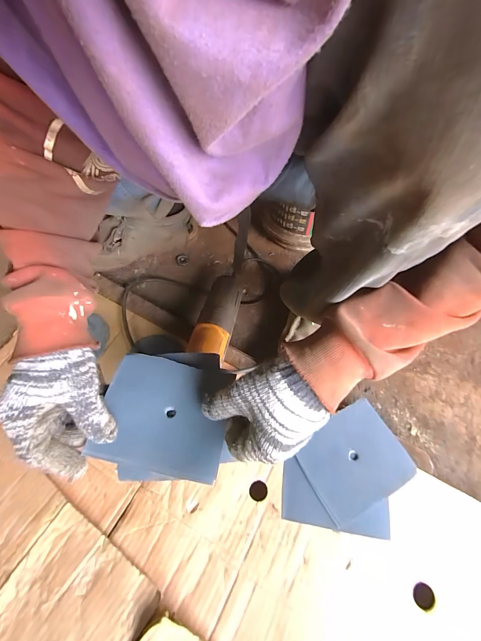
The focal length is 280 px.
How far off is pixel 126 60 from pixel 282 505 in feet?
1.480

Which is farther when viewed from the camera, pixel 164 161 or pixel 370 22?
pixel 164 161

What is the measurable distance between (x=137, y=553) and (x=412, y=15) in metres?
0.503

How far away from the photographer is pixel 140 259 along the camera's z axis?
602 millimetres

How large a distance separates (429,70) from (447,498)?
0.485m

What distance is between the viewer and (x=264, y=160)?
6.97 inches

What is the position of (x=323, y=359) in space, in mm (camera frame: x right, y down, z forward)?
(72, 34, 247)

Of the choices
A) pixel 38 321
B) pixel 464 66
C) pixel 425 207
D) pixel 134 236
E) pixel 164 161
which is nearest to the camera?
pixel 464 66

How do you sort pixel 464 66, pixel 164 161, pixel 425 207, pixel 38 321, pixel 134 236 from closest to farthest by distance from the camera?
pixel 464 66 < pixel 425 207 < pixel 164 161 < pixel 38 321 < pixel 134 236

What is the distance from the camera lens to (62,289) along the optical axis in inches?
10.82

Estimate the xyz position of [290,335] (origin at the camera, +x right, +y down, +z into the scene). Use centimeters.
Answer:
(8.1, 2.5, 45.9)

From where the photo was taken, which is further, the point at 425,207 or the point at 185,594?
the point at 185,594

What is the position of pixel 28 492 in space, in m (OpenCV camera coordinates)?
(-0.284, 0.230, 0.380)

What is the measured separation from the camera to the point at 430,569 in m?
0.343

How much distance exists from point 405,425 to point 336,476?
0.506ft

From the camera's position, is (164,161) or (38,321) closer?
(164,161)

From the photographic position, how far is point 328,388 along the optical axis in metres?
0.250

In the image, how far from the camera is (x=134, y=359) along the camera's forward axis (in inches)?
13.94

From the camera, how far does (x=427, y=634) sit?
322 millimetres

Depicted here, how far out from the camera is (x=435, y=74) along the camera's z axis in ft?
0.315

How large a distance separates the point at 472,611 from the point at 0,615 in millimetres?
541

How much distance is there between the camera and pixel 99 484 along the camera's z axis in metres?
0.394

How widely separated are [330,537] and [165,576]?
0.209 meters
